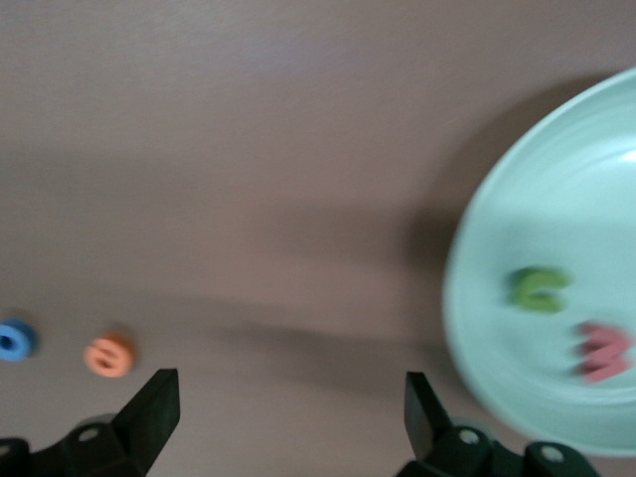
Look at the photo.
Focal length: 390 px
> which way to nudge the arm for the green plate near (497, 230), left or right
right
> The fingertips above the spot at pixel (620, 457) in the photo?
yes
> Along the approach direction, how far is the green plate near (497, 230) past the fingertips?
3.7 centimeters
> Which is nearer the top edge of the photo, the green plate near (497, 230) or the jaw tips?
the green plate near (497, 230)
